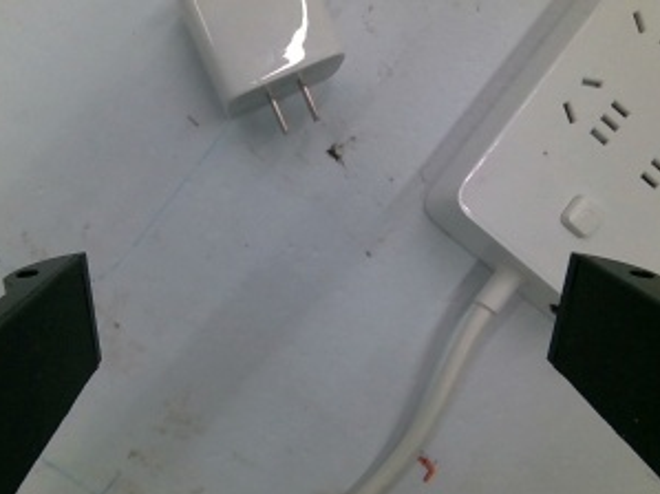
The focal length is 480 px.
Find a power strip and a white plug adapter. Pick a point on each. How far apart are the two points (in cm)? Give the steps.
Power strip: at (597, 170), depth ≈ 17.2 cm
White plug adapter: at (268, 47), depth ≈ 16.3 cm
Offset across the image ≈ 12.5 cm
Depth offset = 17.2 − 16.3 = 0.9 cm
Straight-line distance = √(offset across the image² + depth offset²) = √(12.5² + 0.9²) = 12.5 cm
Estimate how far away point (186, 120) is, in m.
0.188
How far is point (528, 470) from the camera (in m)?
0.203
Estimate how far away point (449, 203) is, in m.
0.174
